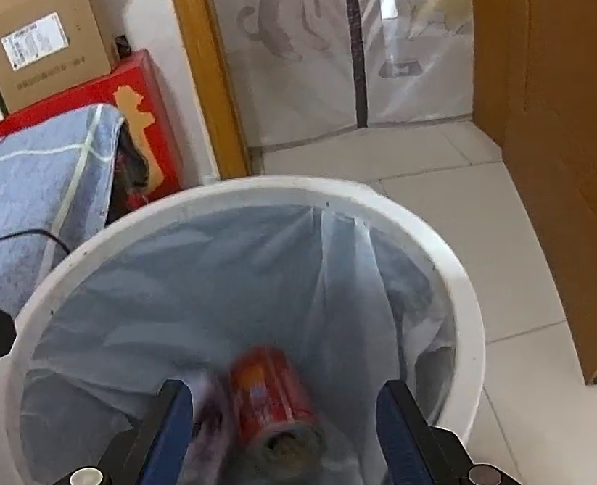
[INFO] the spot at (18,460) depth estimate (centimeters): 15
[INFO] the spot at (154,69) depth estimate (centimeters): 93
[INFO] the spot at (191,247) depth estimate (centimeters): 29
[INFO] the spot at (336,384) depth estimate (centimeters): 29
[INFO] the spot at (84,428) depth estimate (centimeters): 23
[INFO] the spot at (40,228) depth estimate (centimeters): 30
